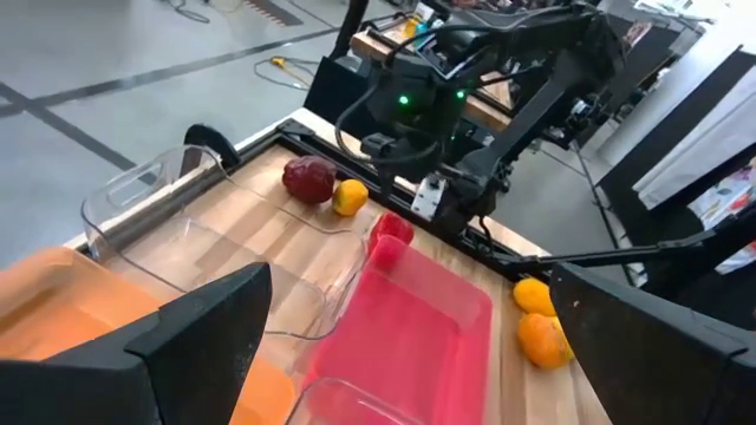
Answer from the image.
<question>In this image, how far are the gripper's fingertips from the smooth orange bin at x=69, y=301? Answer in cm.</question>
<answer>The distance from the fingertips to the smooth orange bin at x=69, y=301 is 40.5 centimetres.</answer>
